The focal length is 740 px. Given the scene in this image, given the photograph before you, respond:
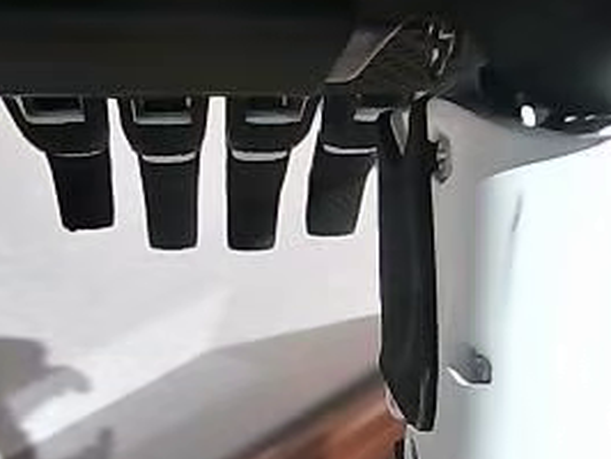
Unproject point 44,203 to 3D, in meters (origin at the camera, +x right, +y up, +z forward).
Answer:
(-0.240, 0.025, 0.663)

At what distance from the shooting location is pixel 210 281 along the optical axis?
0.720 meters

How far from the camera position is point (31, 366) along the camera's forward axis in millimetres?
615

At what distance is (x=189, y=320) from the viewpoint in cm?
69.7

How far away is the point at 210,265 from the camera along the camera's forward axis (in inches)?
28.55

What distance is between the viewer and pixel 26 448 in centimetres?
59.2

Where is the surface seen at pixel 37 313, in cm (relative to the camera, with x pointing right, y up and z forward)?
(-23.7, -7.4, 63.3)

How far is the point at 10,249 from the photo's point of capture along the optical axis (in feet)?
2.094

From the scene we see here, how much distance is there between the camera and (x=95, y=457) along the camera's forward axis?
24.20 inches

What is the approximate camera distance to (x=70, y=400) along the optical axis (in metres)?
0.622

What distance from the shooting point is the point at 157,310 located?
2.248ft
